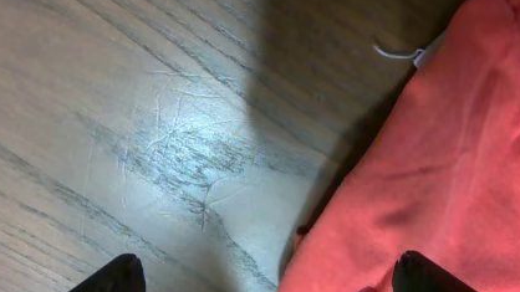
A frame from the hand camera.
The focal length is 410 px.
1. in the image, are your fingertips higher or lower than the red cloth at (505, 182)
Lower.
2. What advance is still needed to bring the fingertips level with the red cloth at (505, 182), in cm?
6.1cm.
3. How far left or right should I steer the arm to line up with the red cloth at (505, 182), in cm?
Right by 9.3cm.
